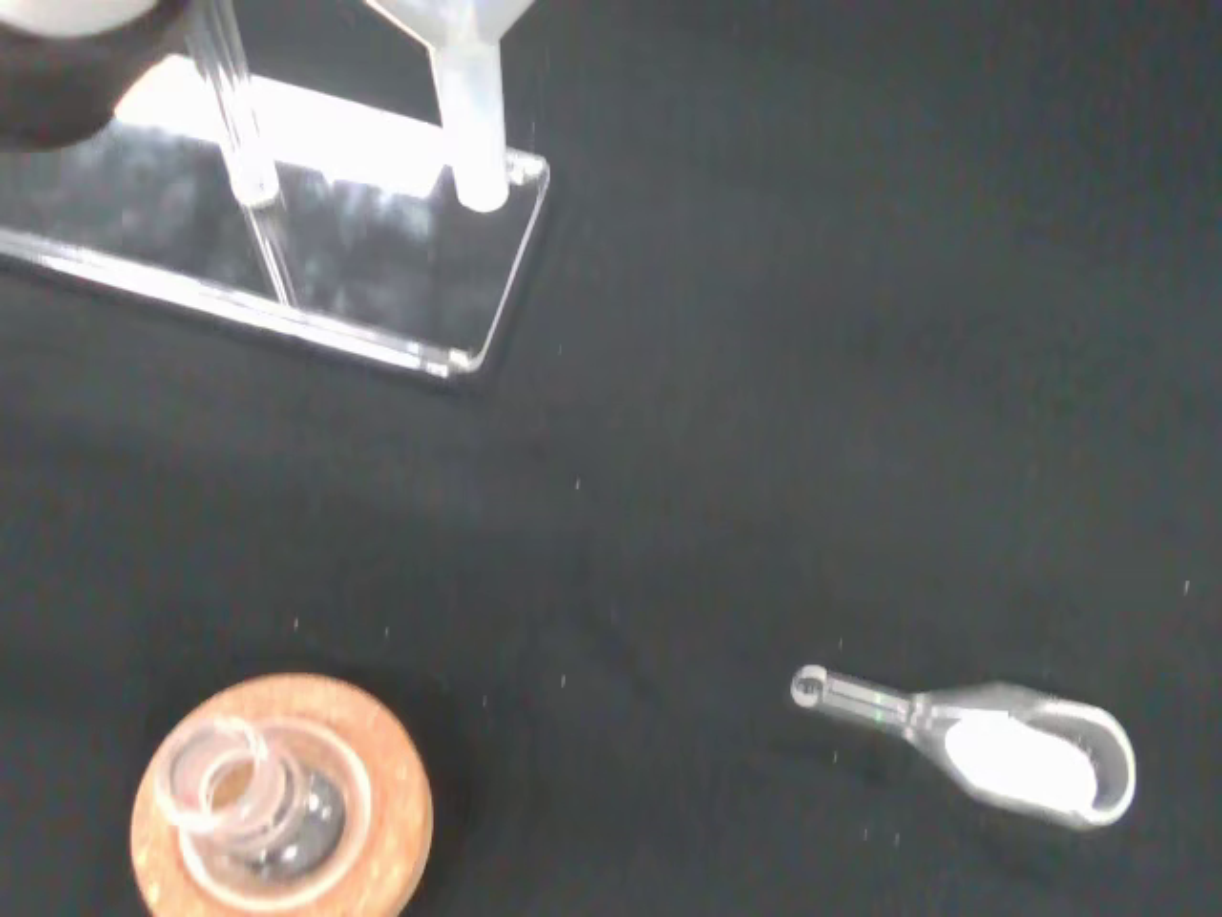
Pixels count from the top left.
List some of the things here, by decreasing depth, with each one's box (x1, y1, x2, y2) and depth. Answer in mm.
clear acrylic stand: [0, 0, 550, 378], 434 mm
clear scoop: [790, 665, 1136, 829], 366 mm
clear glass tube: [187, 0, 279, 208], 357 mm
round wooden stand: [130, 674, 433, 917], 317 mm

